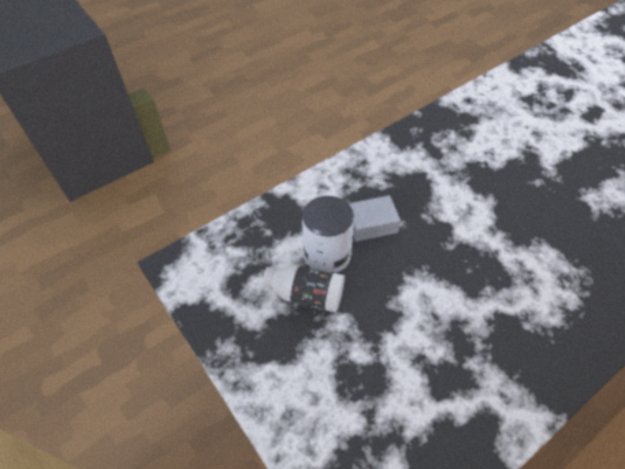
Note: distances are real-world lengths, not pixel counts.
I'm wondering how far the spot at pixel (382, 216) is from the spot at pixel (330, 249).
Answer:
130 mm
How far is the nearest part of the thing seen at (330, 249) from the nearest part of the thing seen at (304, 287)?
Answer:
12 mm
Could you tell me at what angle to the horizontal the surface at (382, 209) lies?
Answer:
0°
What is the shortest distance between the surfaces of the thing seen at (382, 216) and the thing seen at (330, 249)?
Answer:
16 mm
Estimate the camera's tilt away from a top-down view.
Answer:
35°
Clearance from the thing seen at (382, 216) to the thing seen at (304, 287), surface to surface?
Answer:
87 mm
